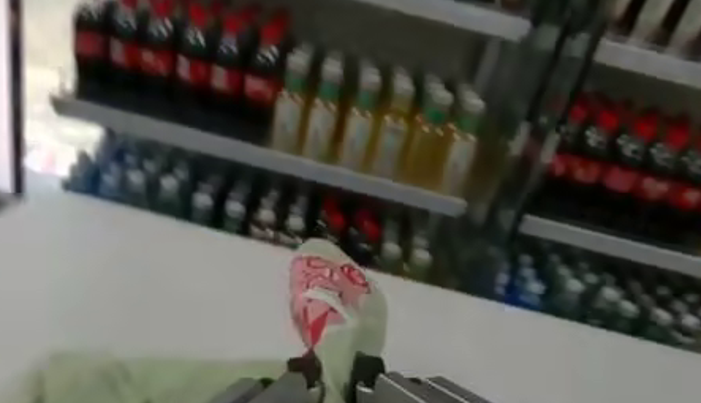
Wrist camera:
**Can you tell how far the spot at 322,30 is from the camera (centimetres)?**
129.9

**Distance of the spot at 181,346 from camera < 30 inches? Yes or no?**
yes

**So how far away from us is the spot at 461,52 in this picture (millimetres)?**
1324

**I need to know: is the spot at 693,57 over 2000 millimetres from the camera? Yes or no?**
no

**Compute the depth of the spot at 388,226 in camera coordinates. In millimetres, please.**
1253

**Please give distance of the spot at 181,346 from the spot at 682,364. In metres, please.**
0.554

